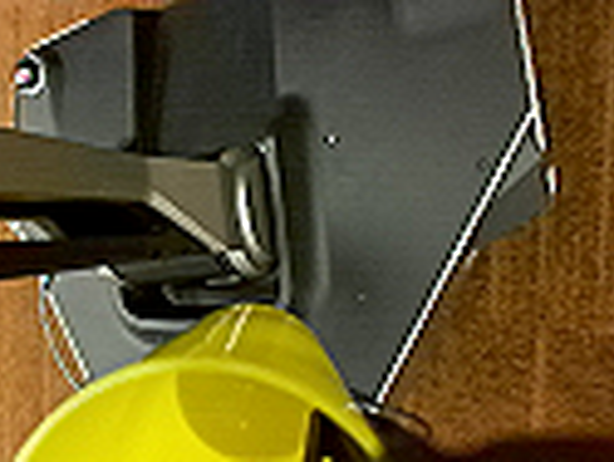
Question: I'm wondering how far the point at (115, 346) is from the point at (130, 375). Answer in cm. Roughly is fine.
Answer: 45 centimetres.

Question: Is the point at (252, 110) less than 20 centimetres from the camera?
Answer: No.

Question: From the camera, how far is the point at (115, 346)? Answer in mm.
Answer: 518 millimetres.

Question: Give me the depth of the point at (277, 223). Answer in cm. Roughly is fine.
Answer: 41 centimetres.

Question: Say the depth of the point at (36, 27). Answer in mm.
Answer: 976 millimetres.

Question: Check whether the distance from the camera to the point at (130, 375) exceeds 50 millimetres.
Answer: Yes.

